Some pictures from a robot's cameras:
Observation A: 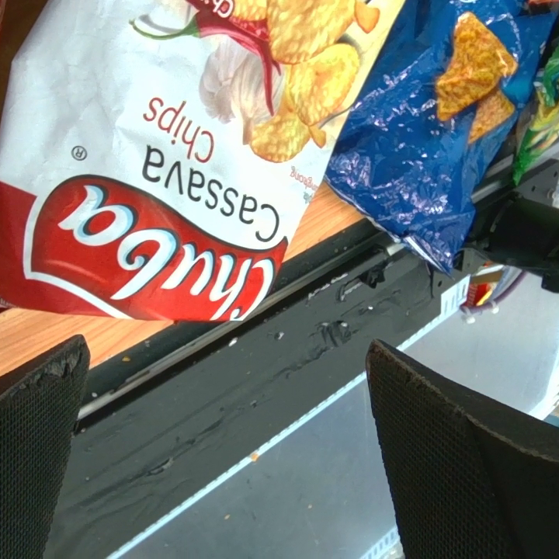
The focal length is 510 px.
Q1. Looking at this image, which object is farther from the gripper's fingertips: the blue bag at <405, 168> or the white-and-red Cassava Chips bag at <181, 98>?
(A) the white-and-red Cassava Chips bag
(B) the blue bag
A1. (B) the blue bag

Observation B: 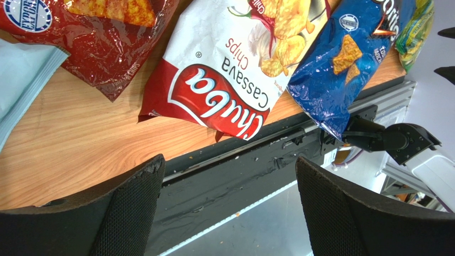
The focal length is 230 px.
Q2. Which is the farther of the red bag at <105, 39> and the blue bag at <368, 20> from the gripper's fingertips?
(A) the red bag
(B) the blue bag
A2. (B) the blue bag

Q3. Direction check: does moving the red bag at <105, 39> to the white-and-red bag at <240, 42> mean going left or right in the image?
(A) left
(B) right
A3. (B) right

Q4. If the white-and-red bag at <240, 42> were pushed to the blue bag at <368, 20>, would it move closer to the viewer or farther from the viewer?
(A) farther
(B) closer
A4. (A) farther

